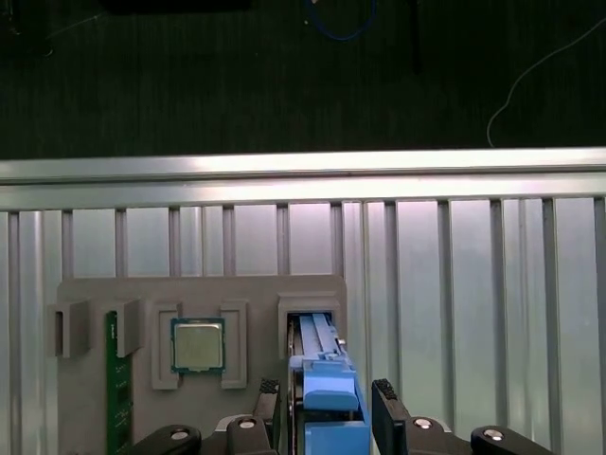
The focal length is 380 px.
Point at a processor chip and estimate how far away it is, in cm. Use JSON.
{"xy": [199, 350], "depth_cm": 25.2}
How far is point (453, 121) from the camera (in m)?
1.080
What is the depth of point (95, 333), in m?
0.262
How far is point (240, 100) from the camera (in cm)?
107.2
